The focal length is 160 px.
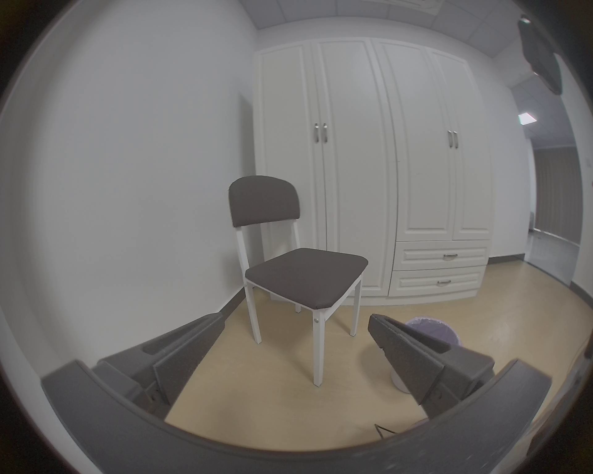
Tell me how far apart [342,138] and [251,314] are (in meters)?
0.985

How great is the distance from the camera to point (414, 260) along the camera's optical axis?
2.671 feet

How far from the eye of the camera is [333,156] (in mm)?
787

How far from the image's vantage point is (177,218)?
1.994 ft

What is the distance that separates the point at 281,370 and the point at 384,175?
1.063 meters

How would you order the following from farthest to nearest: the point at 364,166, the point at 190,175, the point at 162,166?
the point at 364,166 → the point at 190,175 → the point at 162,166

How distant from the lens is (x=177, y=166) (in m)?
0.585

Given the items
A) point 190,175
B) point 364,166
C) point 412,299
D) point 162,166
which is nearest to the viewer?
point 162,166

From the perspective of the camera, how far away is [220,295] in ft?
2.867

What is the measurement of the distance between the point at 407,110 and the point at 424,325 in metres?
1.074

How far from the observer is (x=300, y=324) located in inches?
33.73

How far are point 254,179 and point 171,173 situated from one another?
37.7cm

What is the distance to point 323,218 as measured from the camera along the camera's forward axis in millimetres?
877

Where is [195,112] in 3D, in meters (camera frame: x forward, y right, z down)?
(0.621, -0.532, -0.663)

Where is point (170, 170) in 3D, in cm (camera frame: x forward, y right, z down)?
(55.0, -54.5, -29.0)

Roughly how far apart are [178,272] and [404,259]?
118.0 centimetres

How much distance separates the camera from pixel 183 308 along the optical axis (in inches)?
24.04

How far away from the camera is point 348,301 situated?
3.218ft

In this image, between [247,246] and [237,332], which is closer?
[237,332]

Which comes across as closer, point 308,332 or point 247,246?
point 308,332

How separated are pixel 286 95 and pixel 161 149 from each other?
0.733 m

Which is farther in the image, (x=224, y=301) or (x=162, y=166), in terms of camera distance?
(x=224, y=301)

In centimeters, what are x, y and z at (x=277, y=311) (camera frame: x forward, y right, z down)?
(98.3, -12.3, 47.9)
